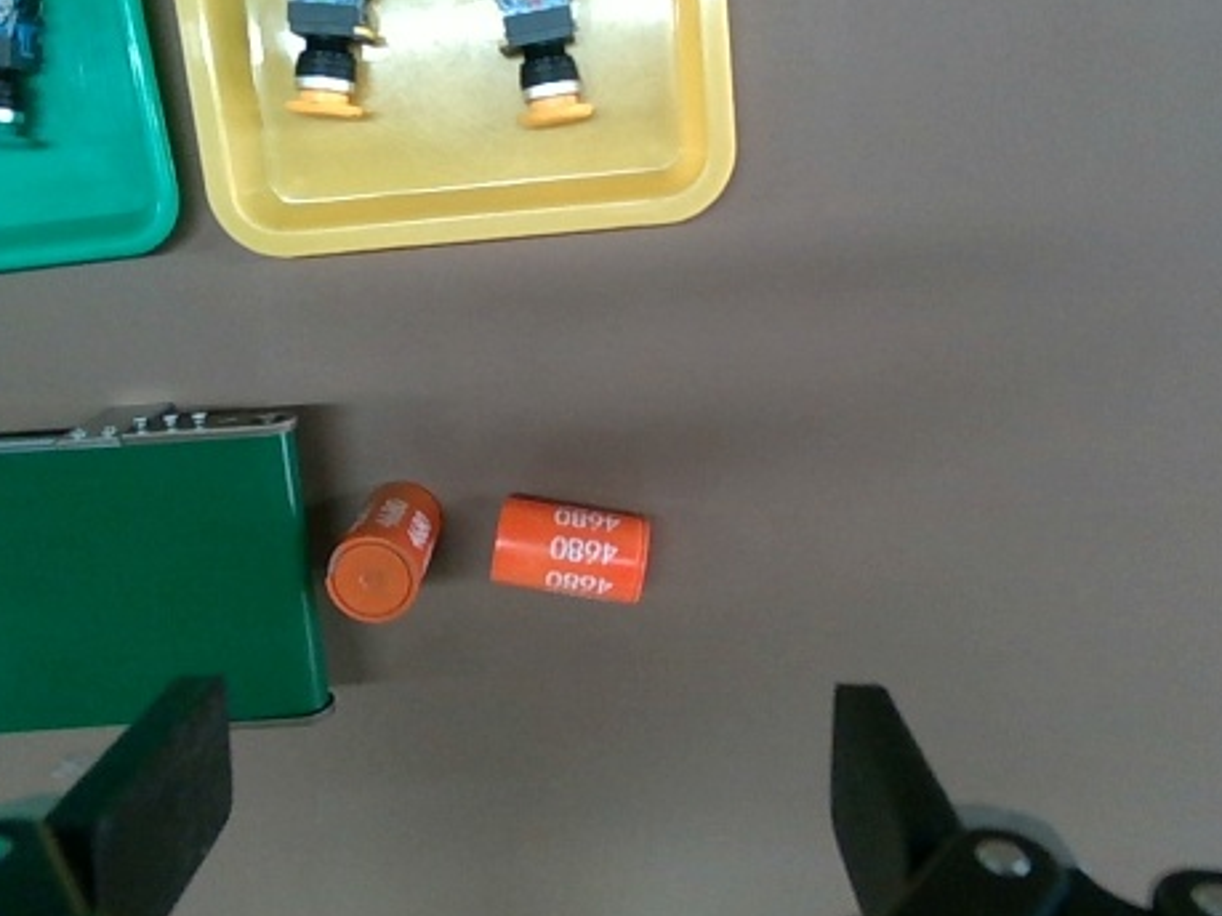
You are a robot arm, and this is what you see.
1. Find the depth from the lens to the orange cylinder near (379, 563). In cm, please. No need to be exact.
47
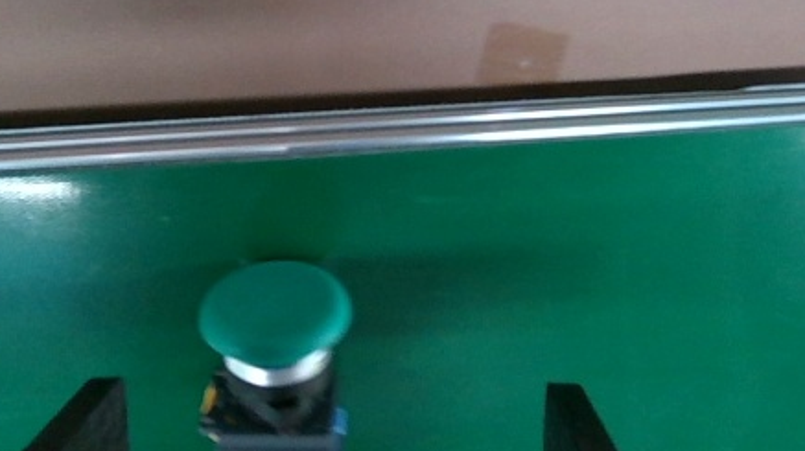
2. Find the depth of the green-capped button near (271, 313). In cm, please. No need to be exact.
20
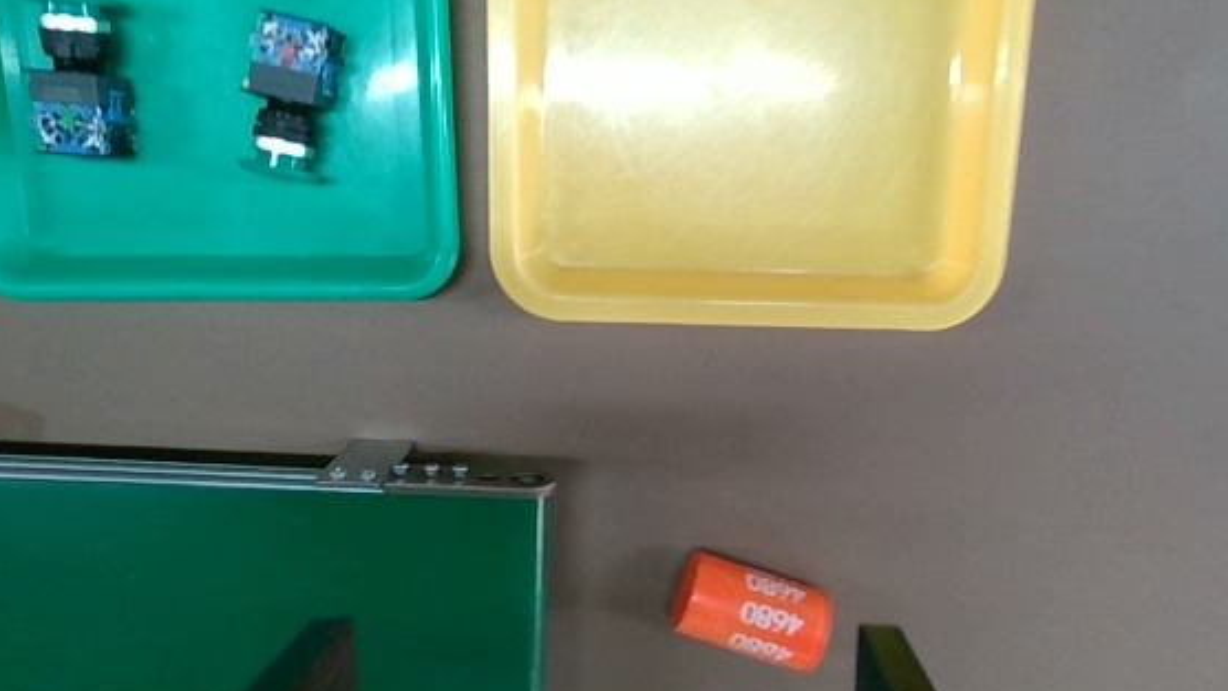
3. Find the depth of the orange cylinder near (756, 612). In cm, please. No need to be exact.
47
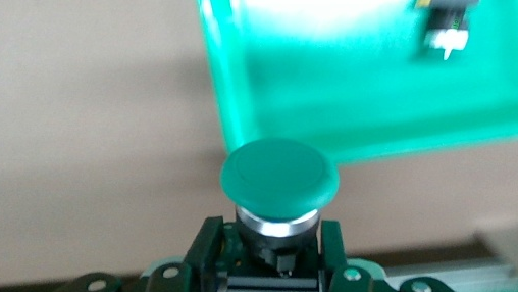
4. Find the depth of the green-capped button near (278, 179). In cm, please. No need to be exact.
12
